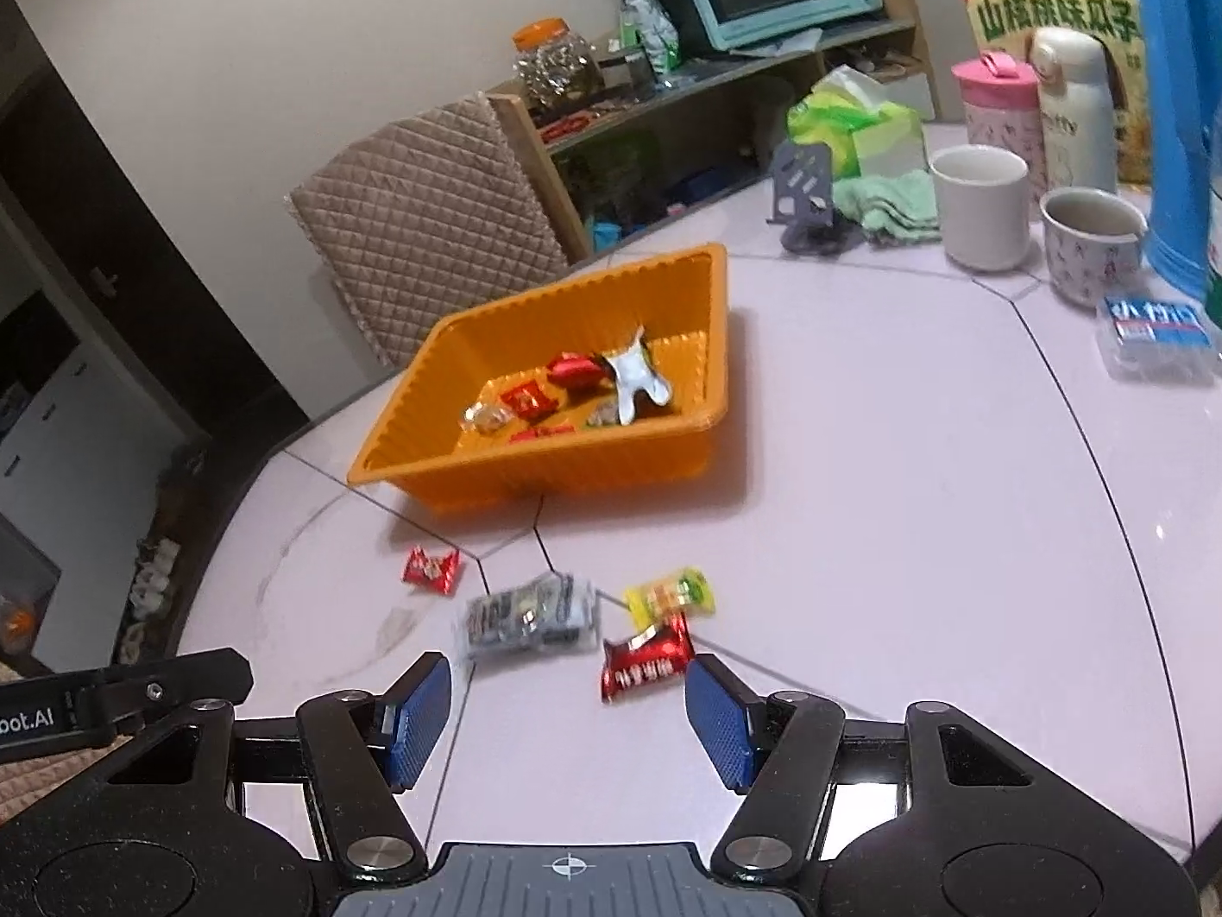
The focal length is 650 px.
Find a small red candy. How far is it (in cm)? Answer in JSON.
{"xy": [653, 656], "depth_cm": 32.4}
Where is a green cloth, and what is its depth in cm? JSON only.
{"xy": [897, 212], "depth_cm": 47.4}
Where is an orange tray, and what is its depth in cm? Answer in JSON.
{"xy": [500, 344], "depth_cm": 57.3}
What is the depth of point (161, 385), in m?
2.80
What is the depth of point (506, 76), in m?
1.18
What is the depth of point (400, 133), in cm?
103.7
